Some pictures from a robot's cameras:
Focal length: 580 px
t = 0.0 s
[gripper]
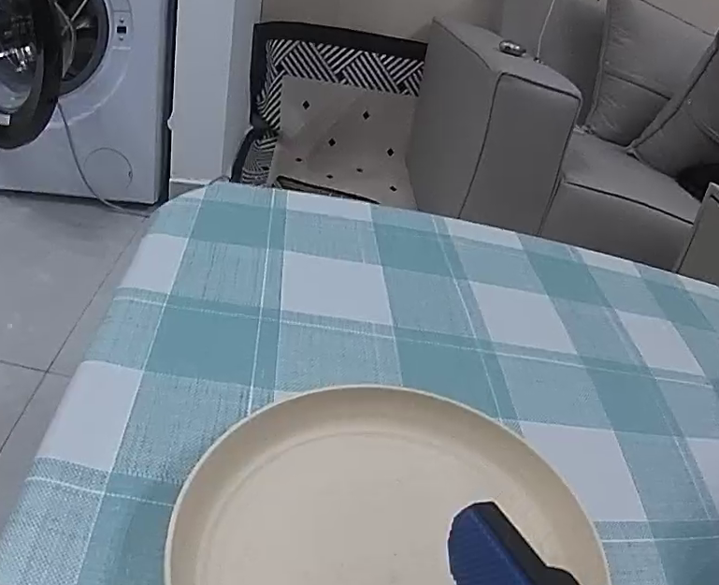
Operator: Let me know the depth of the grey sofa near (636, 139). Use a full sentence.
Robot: Measured from the camera, the grey sofa near (636, 139) is 145.4cm away.
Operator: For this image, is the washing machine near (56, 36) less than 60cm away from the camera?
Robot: No
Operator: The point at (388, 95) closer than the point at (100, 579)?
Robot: No
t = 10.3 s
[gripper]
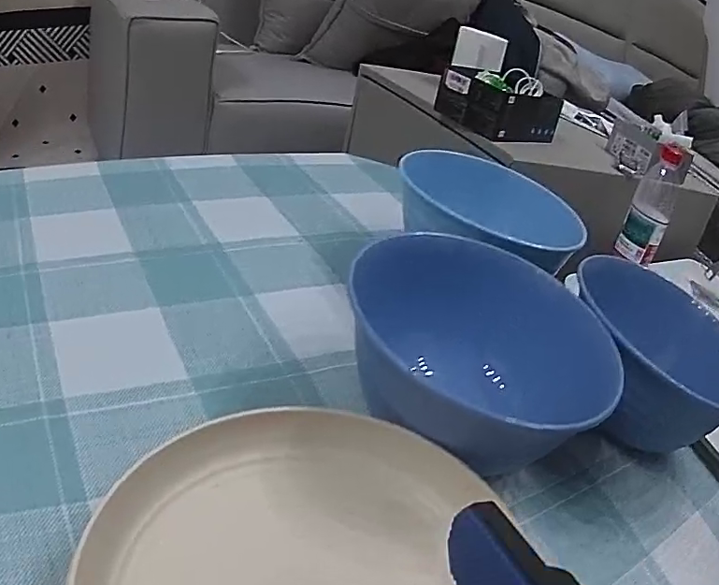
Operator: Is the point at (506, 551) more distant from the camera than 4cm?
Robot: Yes
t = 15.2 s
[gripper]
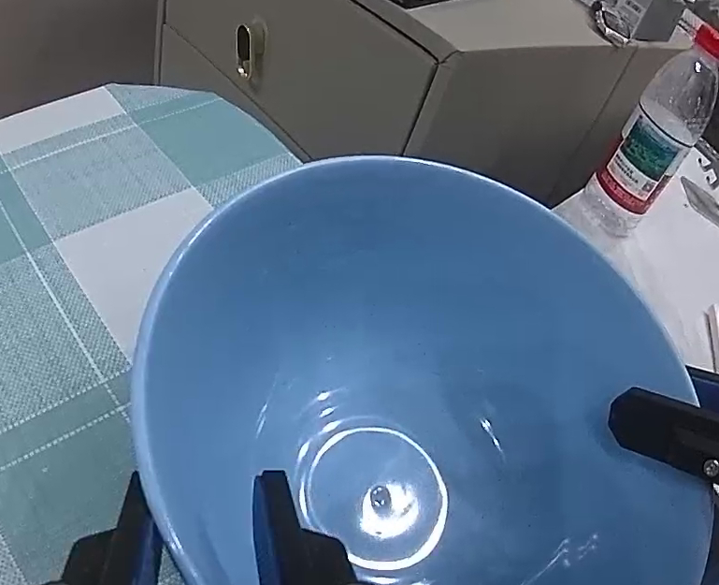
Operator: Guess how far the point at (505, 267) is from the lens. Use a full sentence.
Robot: The camera is separated from the point at (505, 267) by 20.0cm.
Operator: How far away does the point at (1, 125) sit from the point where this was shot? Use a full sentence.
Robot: The z-distance from the camera to the point at (1, 125) is 26.5cm.
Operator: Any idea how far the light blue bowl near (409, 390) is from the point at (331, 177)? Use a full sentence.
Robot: As the crow flies, the light blue bowl near (409, 390) to the point at (331, 177) is 8.2cm.
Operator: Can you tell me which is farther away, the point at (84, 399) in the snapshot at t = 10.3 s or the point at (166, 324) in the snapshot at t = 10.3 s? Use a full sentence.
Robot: Comparing the point at (166, 324) in the snapshot at t = 10.3 s and the point at (84, 399) in the snapshot at t = 10.3 s, the more distant object is the point at (166, 324) in the snapshot at t = 10.3 s.
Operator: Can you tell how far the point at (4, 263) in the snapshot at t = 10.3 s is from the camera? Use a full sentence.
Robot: The point at (4, 263) in the snapshot at t = 10.3 s has a depth from the camera of 37.6cm.
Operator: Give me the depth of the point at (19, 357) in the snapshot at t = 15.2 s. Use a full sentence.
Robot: From where the picture was taken, the point at (19, 357) in the snapshot at t = 15.2 s is about 19.3cm away.
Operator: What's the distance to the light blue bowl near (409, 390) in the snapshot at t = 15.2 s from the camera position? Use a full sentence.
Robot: The picture puts the light blue bowl near (409, 390) in the snapshot at t = 15.2 s at a depth of 20.6cm.
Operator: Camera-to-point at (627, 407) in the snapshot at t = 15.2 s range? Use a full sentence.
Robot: The distance from the camera to the point at (627, 407) in the snapshot at t = 15.2 s is 16.2cm.
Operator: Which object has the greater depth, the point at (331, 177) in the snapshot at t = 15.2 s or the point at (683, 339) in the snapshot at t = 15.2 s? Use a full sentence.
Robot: Between the point at (331, 177) in the snapshot at t = 15.2 s and the point at (683, 339) in the snapshot at t = 15.2 s, the greater distance from the camera belongs to the point at (683, 339) in the snapshot at t = 15.2 s.
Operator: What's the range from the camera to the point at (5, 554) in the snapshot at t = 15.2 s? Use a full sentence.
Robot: Seen from the camera, the point at (5, 554) in the snapshot at t = 15.2 s lies at a depth of 14.9cm.
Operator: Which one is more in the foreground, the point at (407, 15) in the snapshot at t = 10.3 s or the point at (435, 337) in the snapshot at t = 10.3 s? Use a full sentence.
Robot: Of the point at (435, 337) in the snapshot at t = 10.3 s and the point at (407, 15) in the snapshot at t = 10.3 s, the one nearer the lens is the point at (435, 337) in the snapshot at t = 10.3 s.
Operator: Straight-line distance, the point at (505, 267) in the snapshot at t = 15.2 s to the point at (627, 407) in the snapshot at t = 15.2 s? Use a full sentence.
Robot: The distance separating the point at (505, 267) in the snapshot at t = 15.2 s and the point at (627, 407) in the snapshot at t = 15.2 s is roughly 6.5cm.
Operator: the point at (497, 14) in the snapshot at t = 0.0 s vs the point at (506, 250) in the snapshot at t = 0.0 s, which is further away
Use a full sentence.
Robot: Given the point at (497, 14) in the snapshot at t = 0.0 s and the point at (506, 250) in the snapshot at t = 0.0 s, the farther one from the lens is the point at (497, 14) in the snapshot at t = 0.0 s.
